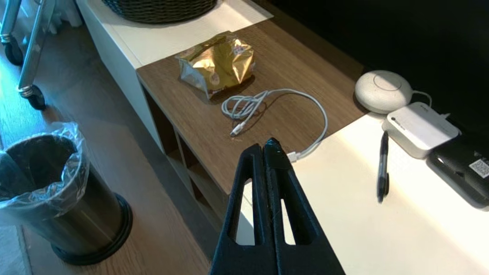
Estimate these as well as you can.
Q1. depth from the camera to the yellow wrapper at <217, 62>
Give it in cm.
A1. 54.7 centimetres

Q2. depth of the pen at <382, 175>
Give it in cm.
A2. 46.0 centimetres

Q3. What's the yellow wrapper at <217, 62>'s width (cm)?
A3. 10.2 centimetres

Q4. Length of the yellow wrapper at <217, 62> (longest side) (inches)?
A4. 5.8 inches

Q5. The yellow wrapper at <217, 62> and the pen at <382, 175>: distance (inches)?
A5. 13.8 inches

